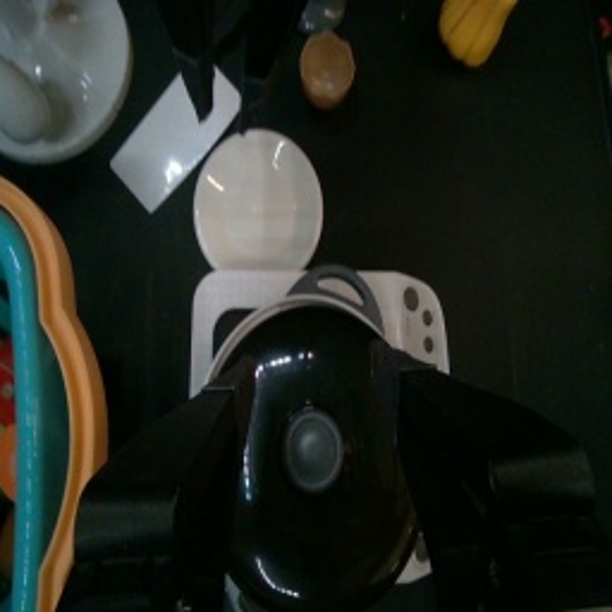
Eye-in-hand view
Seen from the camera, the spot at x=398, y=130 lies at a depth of 396 millimetres.
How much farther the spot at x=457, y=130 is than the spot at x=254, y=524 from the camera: 219 millimetres.
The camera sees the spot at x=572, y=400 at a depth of 367 millimetres.
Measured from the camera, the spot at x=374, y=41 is 414 millimetres away.
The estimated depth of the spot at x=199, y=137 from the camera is 373 millimetres.
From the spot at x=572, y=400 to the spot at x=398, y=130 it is 269 millimetres.
